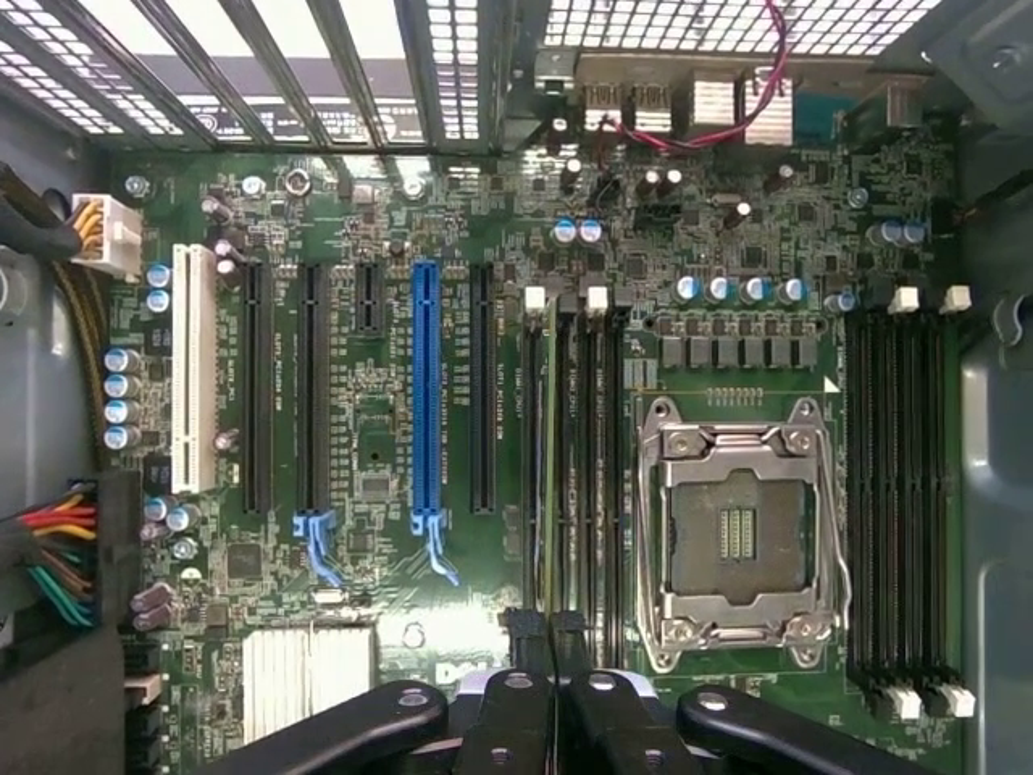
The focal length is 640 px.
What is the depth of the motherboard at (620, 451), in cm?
24.2
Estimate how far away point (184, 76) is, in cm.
18.2
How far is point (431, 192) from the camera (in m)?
0.24
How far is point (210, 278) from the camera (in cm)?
22.6
